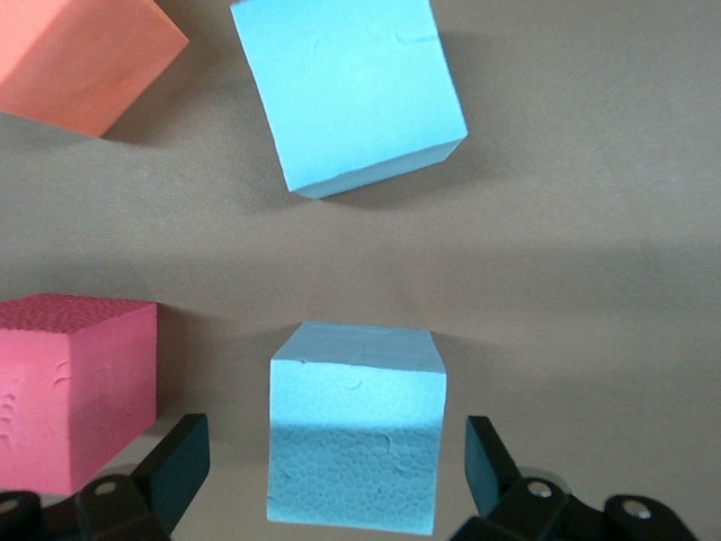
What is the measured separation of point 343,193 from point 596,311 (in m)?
0.128

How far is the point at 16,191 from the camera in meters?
0.207

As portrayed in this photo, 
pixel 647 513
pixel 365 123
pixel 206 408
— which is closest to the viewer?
pixel 647 513

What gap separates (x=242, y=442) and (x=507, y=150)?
0.614 ft

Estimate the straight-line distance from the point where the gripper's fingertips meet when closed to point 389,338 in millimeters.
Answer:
46

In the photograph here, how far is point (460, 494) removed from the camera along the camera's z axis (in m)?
0.214

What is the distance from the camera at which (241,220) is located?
0.202 meters

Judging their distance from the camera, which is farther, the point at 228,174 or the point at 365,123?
the point at 228,174

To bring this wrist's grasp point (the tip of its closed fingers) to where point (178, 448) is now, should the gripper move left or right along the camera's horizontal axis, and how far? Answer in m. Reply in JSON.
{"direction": "left", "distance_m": 0.044}

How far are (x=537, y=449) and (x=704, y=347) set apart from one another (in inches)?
3.49

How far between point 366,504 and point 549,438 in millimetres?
104

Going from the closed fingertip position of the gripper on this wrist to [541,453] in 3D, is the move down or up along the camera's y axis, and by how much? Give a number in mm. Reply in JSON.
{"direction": "down", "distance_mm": 23}

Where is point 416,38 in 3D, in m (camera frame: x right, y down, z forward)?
(0.016, -0.073, 0.134)

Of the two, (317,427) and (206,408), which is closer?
(317,427)

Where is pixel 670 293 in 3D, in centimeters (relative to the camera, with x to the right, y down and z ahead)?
(13.9, 0.8, 19.6)

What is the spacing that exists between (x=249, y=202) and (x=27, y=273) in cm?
11.7

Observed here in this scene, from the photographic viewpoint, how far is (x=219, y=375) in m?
0.213

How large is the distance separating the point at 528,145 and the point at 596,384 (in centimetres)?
11.4

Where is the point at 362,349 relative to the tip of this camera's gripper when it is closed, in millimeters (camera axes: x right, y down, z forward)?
(10, -34, 3)

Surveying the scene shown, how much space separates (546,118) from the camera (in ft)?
0.621

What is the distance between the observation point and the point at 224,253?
20.5 centimetres

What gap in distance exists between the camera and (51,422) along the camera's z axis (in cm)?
15.7

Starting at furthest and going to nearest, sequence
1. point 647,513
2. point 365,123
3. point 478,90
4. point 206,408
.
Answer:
1. point 206,408
2. point 478,90
3. point 365,123
4. point 647,513

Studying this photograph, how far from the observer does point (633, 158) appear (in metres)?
0.189

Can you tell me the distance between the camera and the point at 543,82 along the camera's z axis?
7.38 inches

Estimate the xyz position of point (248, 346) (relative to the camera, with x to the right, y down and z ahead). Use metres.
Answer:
(-0.056, 0.034, 0.210)
